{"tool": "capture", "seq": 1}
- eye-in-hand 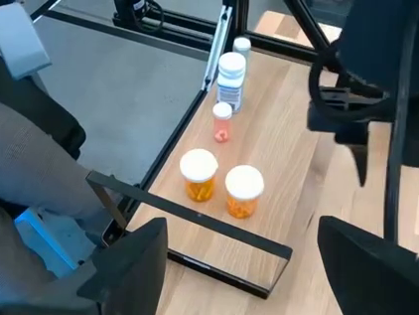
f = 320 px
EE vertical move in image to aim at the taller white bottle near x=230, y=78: up
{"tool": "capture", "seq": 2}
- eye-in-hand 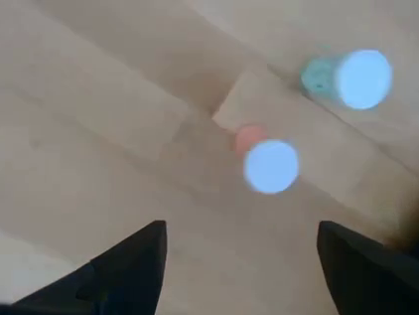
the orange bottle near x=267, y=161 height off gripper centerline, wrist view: up 0.8 cm
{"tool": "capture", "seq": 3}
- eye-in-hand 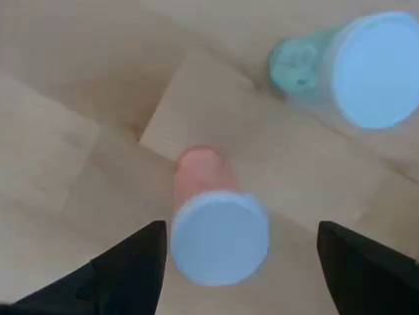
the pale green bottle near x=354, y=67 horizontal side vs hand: right
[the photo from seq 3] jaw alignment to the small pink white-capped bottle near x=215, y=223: left 1.2 cm, up 1.5 cm
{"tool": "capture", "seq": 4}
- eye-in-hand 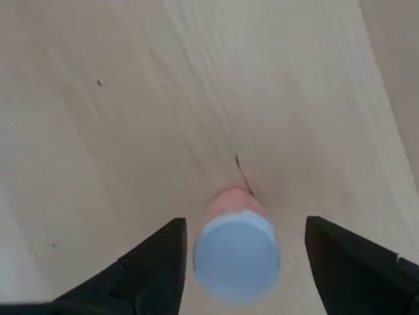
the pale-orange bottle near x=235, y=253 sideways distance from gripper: left 0.6 cm
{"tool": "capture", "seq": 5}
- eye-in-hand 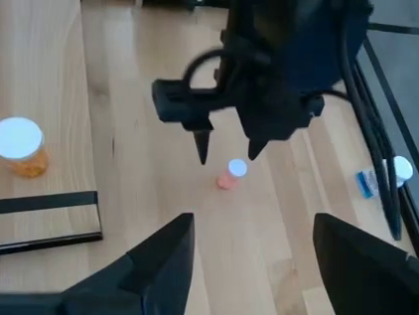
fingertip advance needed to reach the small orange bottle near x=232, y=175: 31.1 cm
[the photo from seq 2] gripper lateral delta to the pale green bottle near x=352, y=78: right 4.7 cm
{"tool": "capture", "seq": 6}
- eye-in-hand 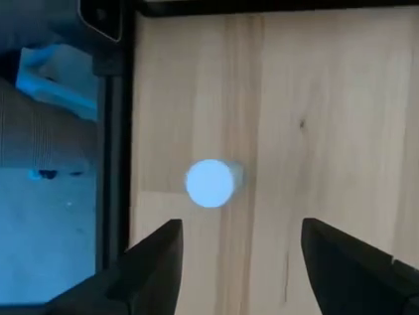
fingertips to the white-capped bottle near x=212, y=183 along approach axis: 6.2 cm
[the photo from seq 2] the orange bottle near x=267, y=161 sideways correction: right 1.2 cm
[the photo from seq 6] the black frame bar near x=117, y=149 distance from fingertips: 16.8 cm
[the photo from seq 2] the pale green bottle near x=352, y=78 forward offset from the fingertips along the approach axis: 4.8 cm
